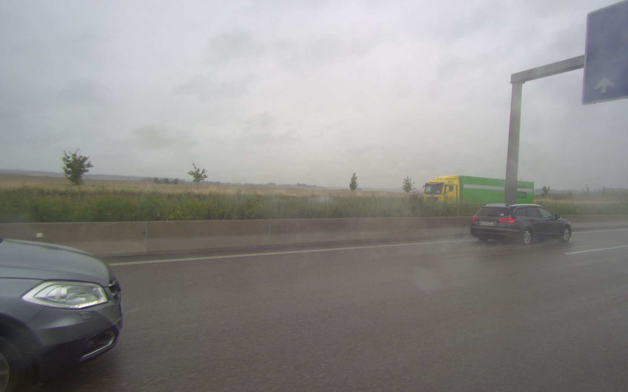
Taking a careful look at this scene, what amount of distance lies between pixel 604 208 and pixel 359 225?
73.9ft

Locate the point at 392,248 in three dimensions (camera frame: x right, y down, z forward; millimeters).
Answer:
(2211, 1411, 9519)

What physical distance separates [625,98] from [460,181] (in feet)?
65.6

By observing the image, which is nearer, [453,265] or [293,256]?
[293,256]

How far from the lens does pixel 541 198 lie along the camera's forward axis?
2126 cm

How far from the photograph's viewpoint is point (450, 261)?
1111 cm

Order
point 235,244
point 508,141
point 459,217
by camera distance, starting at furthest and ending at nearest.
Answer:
point 508,141, point 459,217, point 235,244

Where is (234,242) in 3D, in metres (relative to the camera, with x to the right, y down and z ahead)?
(-2.36, 1.31, 10.07)

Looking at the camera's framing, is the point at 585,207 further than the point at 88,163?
No

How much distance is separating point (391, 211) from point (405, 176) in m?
37.1

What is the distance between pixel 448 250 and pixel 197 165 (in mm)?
29212

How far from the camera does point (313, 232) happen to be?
11.5 metres

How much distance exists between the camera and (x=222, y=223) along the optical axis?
10.0 meters

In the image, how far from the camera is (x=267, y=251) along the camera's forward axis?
9153mm

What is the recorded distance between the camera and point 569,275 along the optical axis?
658 centimetres

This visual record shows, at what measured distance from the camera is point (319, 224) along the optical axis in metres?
11.8

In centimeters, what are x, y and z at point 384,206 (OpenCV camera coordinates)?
(284, 41, 1368)

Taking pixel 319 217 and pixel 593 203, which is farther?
pixel 593 203

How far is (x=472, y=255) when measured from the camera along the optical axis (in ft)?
35.8

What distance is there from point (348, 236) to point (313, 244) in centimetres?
144

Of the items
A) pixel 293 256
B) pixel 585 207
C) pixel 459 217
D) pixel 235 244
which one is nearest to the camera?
pixel 293 256

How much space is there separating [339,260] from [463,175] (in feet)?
100

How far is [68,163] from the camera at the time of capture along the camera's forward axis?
29164 millimetres
